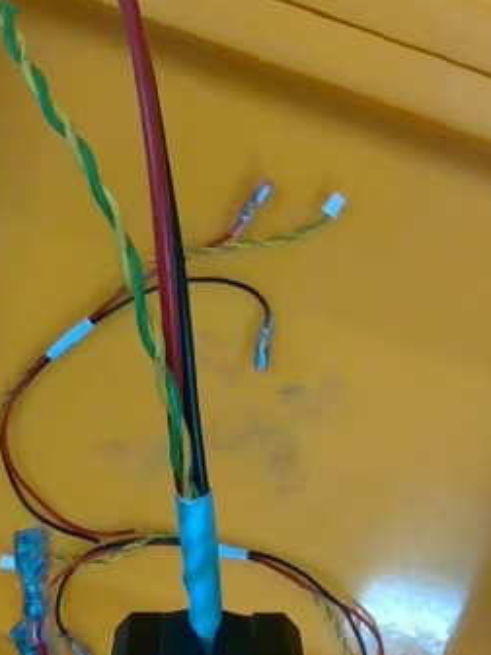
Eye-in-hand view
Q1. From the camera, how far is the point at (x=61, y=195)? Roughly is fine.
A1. 275 millimeters

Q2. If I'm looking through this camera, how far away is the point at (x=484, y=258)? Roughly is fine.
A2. 282 millimeters

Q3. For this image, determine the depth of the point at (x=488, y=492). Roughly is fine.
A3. 318 millimeters

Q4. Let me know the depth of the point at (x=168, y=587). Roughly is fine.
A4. 336 millimeters

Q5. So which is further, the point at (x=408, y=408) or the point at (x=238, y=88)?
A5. the point at (x=408, y=408)

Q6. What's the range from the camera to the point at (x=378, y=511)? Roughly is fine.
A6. 321 millimeters

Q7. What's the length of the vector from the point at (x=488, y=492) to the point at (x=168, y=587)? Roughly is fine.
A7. 139 millimeters

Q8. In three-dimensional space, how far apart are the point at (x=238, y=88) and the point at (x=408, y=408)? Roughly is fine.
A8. 138 millimeters

